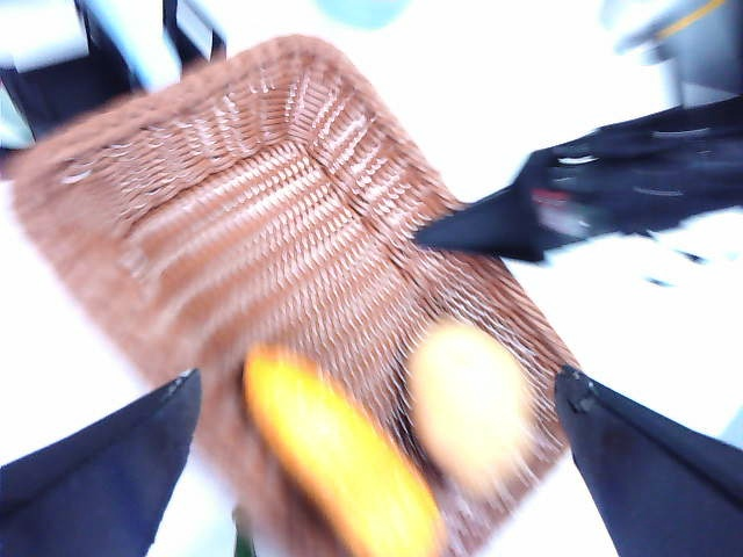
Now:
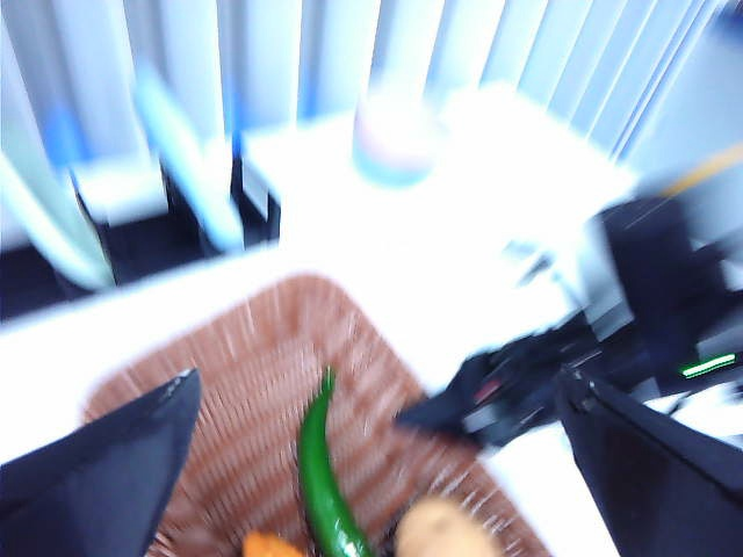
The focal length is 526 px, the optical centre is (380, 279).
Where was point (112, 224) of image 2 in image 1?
[20, 69]
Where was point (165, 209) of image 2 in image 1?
[85, 51]
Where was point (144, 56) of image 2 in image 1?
out of view
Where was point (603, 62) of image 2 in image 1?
out of view
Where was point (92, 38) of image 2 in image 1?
out of view
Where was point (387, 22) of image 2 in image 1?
out of view
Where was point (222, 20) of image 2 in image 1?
out of view
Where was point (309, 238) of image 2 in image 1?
hidden
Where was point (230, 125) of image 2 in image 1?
out of view
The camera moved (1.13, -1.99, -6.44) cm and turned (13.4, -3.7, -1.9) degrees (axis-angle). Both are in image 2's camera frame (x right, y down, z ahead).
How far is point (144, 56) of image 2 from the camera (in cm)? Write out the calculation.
Match in image 1: out of view, so can't triangulate
Depth by eye ≈ 67.4 cm
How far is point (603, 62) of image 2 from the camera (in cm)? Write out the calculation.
Match in image 1: out of view, so can't triangulate
Depth by eye ≈ 120.5 cm
